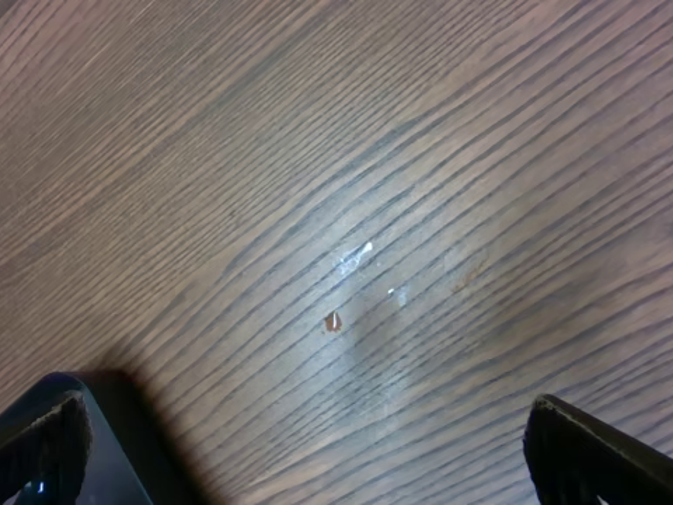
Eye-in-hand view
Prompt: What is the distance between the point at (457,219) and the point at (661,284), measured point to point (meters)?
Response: 0.098 m

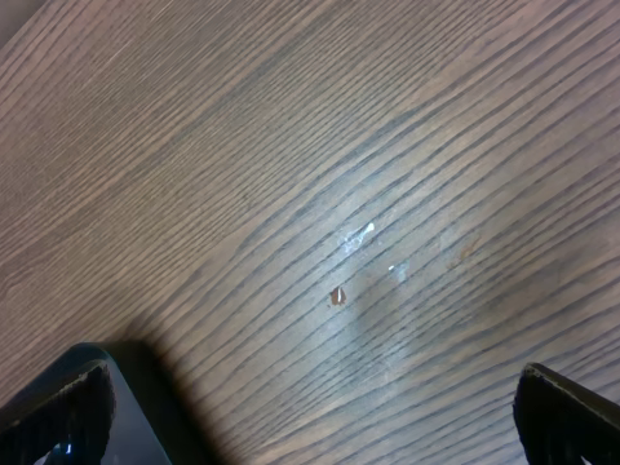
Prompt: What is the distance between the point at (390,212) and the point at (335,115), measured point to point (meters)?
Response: 0.070 m

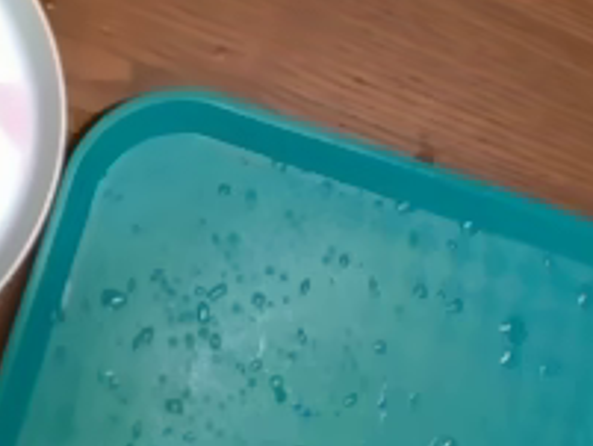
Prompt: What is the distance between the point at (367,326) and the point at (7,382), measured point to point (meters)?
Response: 0.141 m

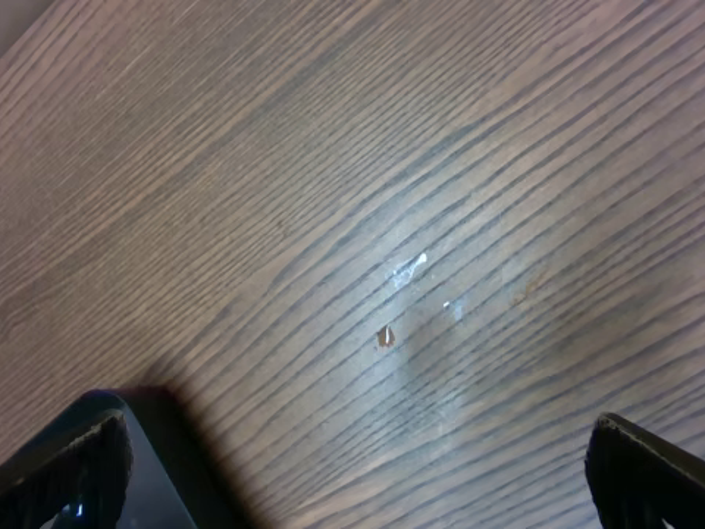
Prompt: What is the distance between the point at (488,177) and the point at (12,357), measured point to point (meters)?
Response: 0.338 m

